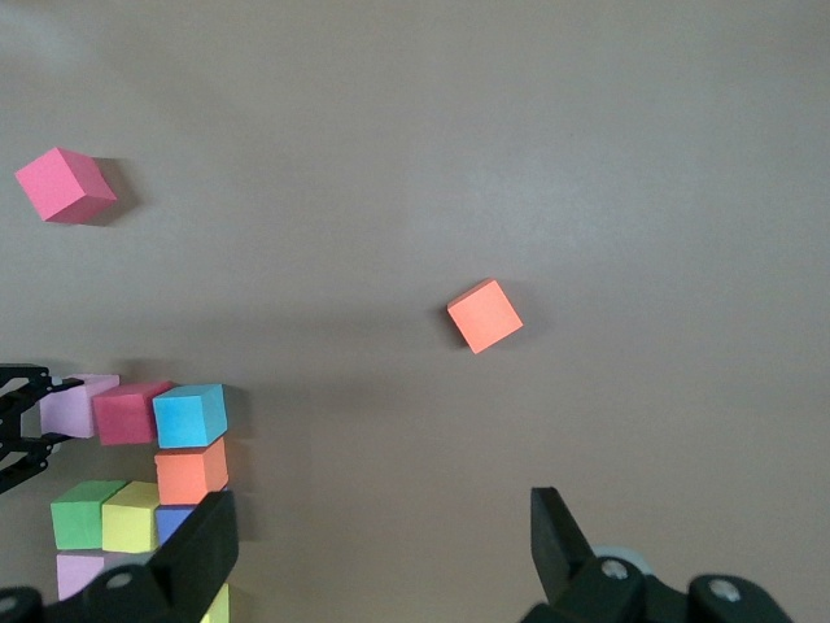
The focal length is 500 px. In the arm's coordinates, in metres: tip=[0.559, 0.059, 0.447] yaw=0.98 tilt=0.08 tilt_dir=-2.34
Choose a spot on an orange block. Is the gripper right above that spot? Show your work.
Orange block: pixel (483, 312)
Going straight down, the gripper lands at: (433, 324)
Error right in the picture ≈ 0.056 m
Error up in the picture ≈ 0.021 m
Picture right, in the arm's axes = (cos(yaw), sin(yaw)) = (cos(0.98), sin(0.98)) = (0.557, 0.830)
Picture up, in the arm's axes = (-sin(yaw), cos(yaw)) = (-0.830, 0.557)
Move = error right · picture right + error up · picture up = 0.056 · (0.557, 0.830) + 0.021 · (-0.830, 0.557) = (0.014, 0.058) m
Target = tip + move = (0.559, 0.059) + (0.014, 0.058) = (0.573, 0.117) m
Length of the move = √(0.014² + 0.058²) = 0.060 m
Lined up (within 0.02 m)? 0.060 ≥ 0.02, so no
